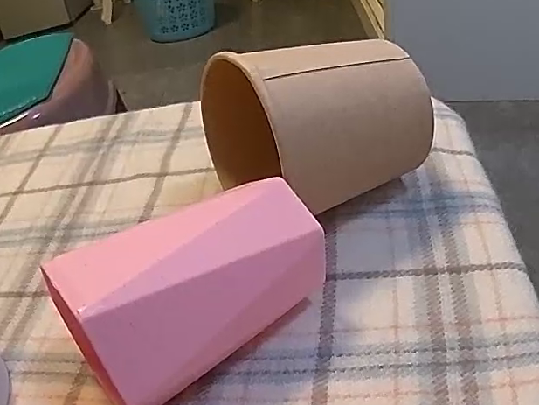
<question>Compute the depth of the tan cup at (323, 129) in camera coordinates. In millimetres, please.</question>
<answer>Depth: 212 millimetres.</answer>
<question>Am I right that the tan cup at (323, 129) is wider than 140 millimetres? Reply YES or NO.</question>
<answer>NO</answer>
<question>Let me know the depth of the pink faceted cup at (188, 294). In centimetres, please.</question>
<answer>Depth: 17.4 centimetres.</answer>
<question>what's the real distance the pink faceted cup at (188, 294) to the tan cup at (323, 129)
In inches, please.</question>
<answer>Approximately 3.5 inches.</answer>
